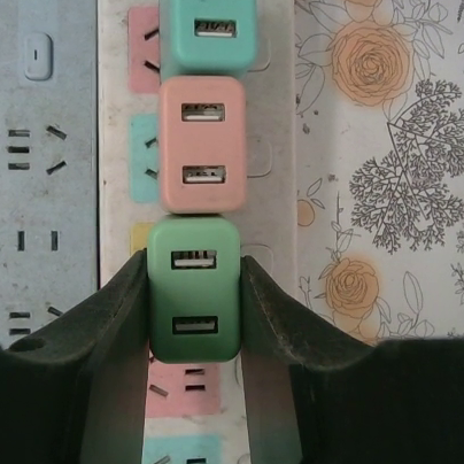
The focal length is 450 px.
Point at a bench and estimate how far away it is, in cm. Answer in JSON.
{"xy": [430, 162], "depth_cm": 21.6}
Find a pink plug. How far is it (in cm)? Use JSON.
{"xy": [202, 144], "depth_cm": 13.1}
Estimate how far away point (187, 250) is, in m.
0.126
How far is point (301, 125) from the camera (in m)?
0.211
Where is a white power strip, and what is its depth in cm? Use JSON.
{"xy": [275, 162], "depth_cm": 17.9}
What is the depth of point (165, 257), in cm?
12.5
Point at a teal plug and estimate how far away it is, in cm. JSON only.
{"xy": [206, 1], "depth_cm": 13.0}
